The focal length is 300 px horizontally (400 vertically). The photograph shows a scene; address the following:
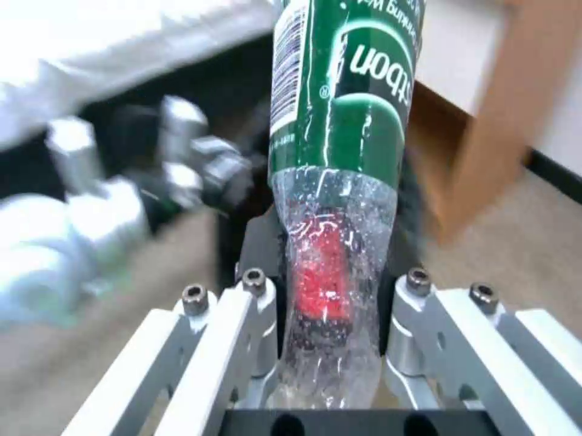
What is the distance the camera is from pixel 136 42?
58.7 centimetres

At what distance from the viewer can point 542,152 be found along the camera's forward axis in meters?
0.826

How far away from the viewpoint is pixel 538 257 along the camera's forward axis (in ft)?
2.321

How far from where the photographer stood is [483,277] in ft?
2.252

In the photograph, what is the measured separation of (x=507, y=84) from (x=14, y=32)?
896 mm

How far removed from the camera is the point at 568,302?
643mm

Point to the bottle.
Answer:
(339,151)

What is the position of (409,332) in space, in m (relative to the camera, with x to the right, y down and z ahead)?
(0.035, 0.026, 0.089)

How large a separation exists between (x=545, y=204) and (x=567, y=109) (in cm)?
18.6

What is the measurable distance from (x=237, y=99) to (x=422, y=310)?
86.6 cm

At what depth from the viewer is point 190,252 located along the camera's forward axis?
0.779 m

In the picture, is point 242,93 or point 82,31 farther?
point 242,93

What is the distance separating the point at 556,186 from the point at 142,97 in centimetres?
110.7

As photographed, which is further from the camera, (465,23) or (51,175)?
(51,175)

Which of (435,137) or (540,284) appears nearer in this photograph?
(540,284)

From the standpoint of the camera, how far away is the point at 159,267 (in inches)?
30.10

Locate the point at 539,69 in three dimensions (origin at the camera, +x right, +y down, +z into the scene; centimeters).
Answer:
(54.3, -24.3, 64.7)

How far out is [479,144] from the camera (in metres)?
0.646
